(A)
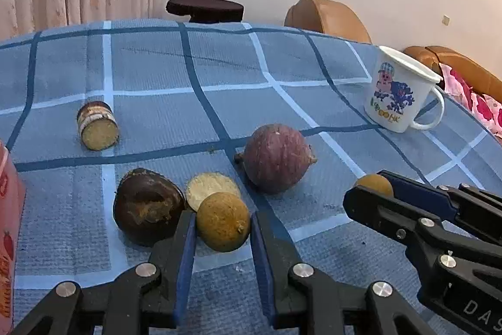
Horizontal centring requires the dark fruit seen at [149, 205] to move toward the right.
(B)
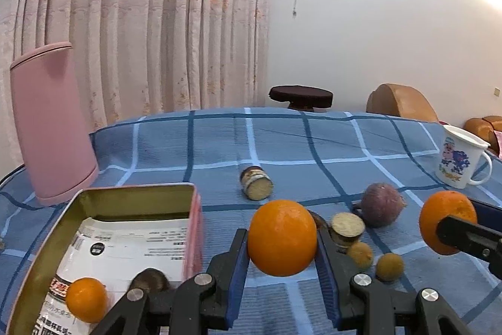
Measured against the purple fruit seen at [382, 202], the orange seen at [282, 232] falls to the left in the image.
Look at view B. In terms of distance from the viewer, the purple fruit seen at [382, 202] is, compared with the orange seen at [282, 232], farther.
